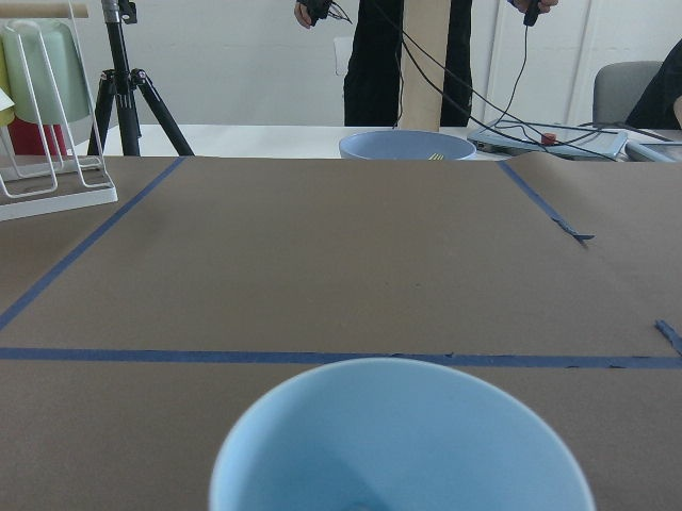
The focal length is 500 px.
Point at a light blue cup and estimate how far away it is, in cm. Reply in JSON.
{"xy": [366, 433], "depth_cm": 14.2}
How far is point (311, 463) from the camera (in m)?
0.140
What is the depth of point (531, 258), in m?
0.386
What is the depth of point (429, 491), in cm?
14.0
